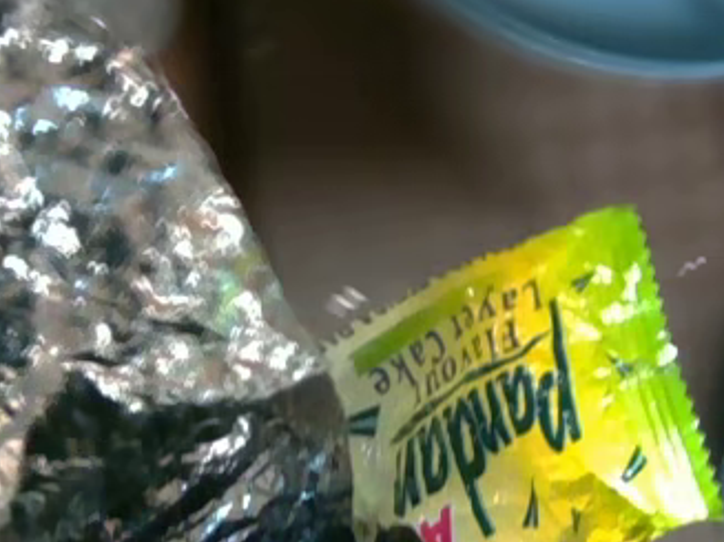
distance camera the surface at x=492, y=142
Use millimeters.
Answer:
227 millimeters
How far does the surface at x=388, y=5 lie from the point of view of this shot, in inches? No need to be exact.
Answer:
9 inches
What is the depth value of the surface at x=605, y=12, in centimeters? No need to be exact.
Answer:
23 centimeters
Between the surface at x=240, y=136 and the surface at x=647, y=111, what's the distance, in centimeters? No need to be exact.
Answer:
13 centimeters
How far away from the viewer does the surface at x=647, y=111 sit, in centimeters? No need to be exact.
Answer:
23 centimeters
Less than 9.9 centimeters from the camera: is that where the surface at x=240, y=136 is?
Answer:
no
